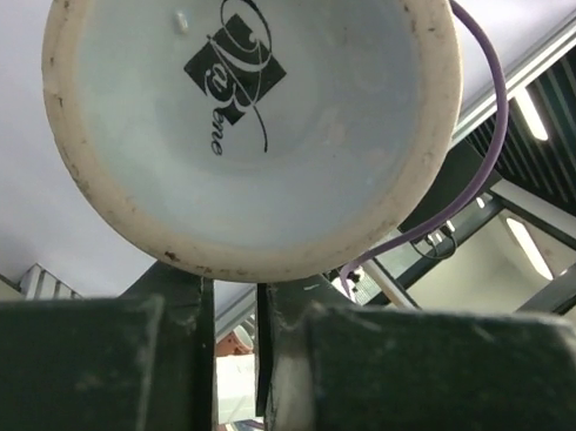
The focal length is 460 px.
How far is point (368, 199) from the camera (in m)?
0.08
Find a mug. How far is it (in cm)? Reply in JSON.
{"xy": [254, 68], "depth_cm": 8.3}
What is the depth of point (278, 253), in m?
0.08
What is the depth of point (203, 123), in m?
0.09
